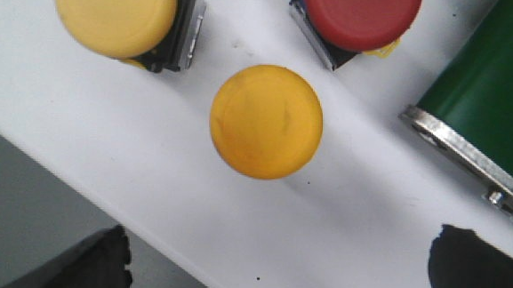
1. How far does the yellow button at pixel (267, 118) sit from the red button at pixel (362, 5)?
4.7 centimeters
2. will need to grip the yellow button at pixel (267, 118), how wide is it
3.7 centimeters
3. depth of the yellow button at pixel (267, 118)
14.3 centimeters
